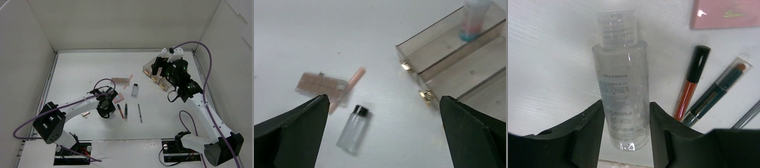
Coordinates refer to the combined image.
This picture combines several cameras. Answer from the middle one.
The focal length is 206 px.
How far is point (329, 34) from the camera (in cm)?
55.7
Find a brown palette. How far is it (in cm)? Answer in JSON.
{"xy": [321, 86], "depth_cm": 47.2}
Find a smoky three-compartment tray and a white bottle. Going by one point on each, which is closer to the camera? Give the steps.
Smoky three-compartment tray: at (468, 69), depth ≈ 43.9 cm
White bottle: at (475, 9), depth ≈ 37.1 cm
Compare the depths: 37.1 < 43.9
Answer: white bottle
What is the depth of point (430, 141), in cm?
39.5
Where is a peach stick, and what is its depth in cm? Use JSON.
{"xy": [357, 76], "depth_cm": 48.1}
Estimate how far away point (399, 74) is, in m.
0.467
